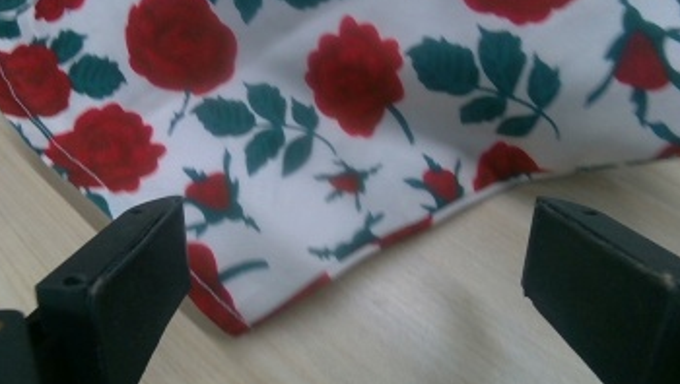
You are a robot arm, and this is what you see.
1. how far away is the point at (255,324) from the point at (488,220)
(Unit: m) Roughly is fine.
0.08m
2. If you measured straight from the point at (529,123) to the point at (552,64) with a ruler, what would you get in m? Roughly is fine.
0.02m
3. How far from the point at (109,270) is the point at (309,239) in m? Roughly is fine.
0.07m
4. What's the distance from my viewpoint to the point at (109,270) in m? Roughly is fine.
0.06m
